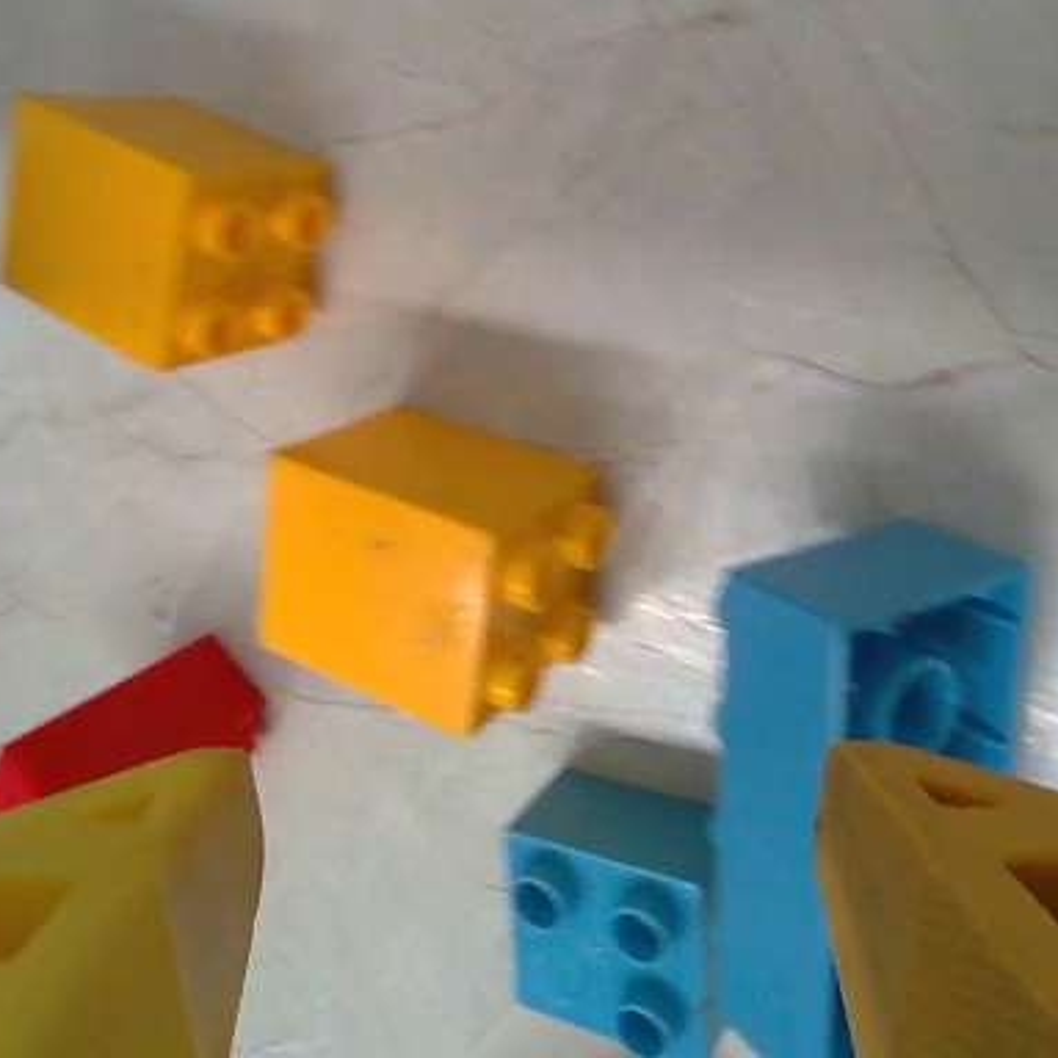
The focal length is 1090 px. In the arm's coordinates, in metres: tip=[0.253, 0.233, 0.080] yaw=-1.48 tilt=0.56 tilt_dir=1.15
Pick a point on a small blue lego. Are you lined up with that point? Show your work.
Small blue lego: pixel (614, 907)
Where the gripper would land: (706, 630)
Gap right in the image ≈ -0.016 m
Gap up in the image ≈ -0.049 m
Image right, in the arm's axes = (cos(yaw), sin(yaw)) = (cos(-1.48), sin(-1.48)) = (0.091, -0.996)
Image up, in the arm's axes = (-sin(yaw), cos(yaw)) = (0.996, 0.091)
Move = gap right × image right + gap up × image up = -0.016 × (0.091, -0.996) + (-0.049) × (0.996, 0.091) = (-0.050, 0.011) m
New position = tip + move = (0.253, 0.233) + (-0.050, 0.011) = (0.203, 0.244) m
Length of the move = √((-0.050)² + 0.011²) = 0.051 m
Lined up (within 0.02 m)? 0.051 ≥ 0.02, so no
